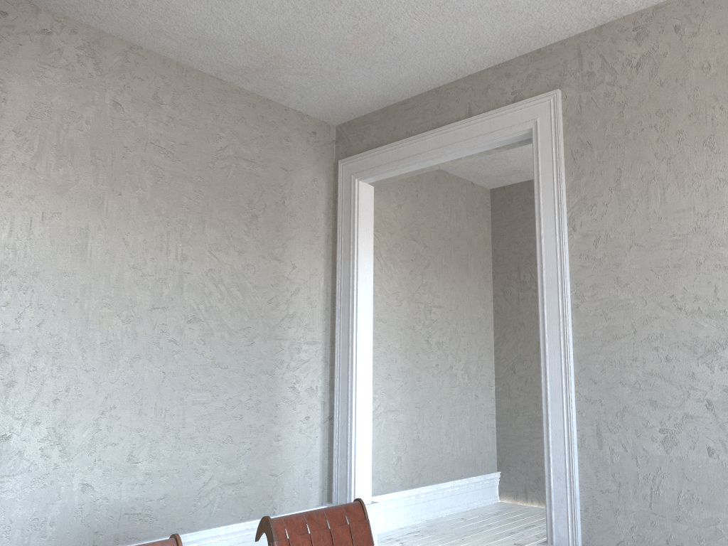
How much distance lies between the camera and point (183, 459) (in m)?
3.91

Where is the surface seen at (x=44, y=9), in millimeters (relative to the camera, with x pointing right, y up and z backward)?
(-1971, 1497, -3579)

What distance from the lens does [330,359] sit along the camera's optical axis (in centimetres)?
492

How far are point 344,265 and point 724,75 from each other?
2844mm

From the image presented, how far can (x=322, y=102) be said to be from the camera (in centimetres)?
481

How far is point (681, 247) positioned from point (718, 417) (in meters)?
0.87

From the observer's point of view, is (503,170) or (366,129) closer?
(366,129)

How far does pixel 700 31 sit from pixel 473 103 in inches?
57.3

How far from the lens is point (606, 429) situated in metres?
3.42

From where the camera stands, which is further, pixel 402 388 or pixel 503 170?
pixel 503 170

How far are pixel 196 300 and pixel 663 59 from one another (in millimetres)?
3147

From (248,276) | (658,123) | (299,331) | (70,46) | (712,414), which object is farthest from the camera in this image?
(299,331)

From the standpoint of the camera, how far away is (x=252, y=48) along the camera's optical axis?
403 cm

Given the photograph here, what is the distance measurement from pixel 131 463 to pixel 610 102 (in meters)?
3.49

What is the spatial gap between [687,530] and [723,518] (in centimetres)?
19

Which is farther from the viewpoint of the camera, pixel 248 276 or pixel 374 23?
pixel 248 276

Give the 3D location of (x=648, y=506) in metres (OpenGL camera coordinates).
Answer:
(1.32, -1.20, -3.23)

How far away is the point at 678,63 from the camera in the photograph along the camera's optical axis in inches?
134

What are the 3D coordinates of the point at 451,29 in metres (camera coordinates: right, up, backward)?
(0.36, 1.47, -3.80)

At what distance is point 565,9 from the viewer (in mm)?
3593

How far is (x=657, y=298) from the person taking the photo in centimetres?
333

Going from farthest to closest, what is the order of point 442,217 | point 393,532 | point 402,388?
point 442,217 > point 402,388 > point 393,532

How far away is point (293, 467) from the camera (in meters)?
4.55
